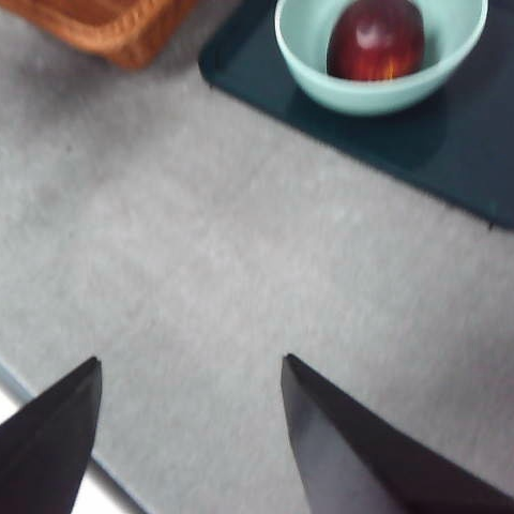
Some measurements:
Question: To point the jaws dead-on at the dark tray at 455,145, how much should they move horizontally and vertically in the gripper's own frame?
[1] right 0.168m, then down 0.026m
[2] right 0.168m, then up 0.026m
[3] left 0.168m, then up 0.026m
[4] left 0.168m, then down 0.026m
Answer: 2

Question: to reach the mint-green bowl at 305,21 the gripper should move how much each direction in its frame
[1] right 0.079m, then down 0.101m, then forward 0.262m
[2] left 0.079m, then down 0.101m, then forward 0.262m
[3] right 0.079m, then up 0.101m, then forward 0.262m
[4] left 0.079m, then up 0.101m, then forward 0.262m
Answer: 3

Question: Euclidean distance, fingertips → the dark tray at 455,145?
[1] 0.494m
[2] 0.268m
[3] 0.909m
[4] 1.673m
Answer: 2

